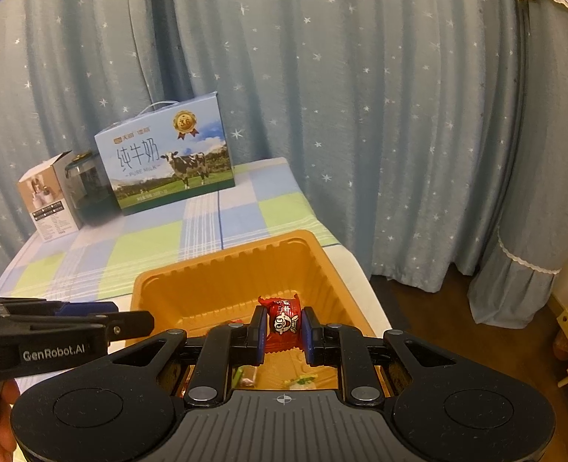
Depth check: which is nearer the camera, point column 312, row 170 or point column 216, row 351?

Point column 216, row 351

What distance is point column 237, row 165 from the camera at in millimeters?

Around 769mm

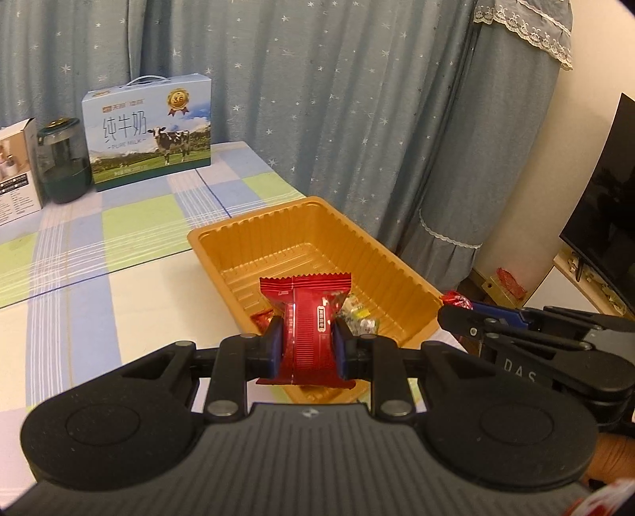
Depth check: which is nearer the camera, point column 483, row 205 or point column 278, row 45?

Point column 278, row 45

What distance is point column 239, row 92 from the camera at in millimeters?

Around 736mm

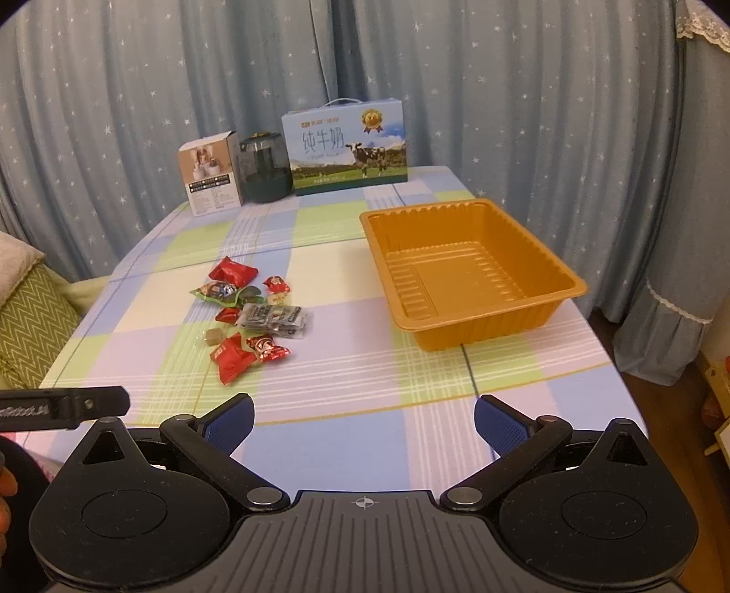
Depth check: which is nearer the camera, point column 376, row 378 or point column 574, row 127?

Point column 376, row 378

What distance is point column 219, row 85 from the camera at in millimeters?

Around 743mm

